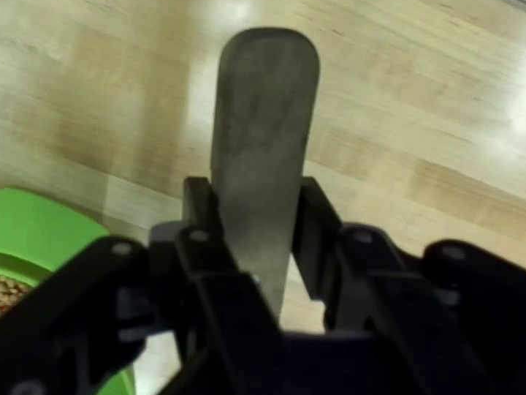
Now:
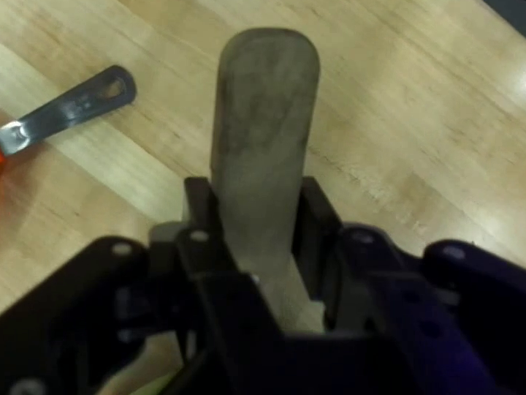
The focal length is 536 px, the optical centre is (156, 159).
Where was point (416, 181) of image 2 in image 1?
[89, 34]
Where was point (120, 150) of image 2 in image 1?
out of view
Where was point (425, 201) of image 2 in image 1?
[105, 51]
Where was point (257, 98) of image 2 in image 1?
moved
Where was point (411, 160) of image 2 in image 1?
[78, 15]
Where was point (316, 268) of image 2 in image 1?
on the gripper
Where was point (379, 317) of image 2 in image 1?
on the gripper
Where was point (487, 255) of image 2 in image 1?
on the gripper
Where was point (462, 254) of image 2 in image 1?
on the gripper
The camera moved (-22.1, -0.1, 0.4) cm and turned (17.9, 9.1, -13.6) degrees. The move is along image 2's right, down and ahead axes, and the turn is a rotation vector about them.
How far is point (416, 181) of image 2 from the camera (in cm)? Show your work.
Match in image 1: (89, 34)
Lens distortion: small
Corrected for the turn = (89, 34) rotated by (-17.9, -9.1, 13.6) degrees = (15, 179)
Shift in x = 15 - 416 = -401 px
Pixels from centre = 15 - 156 = -141 px
Depth = (focal length × move right - pixels from centre × move ahead) / shift = (536 × (-22.1) - (-141) × 0.4) / (-401) = (-11845.6 - (-56.4)) / (-401) = -11789.2 / (-401) = 29.4 cm
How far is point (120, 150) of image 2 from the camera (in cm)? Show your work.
Match in image 1: out of view, so can't triangulate
Depth ≈ 27.5 cm
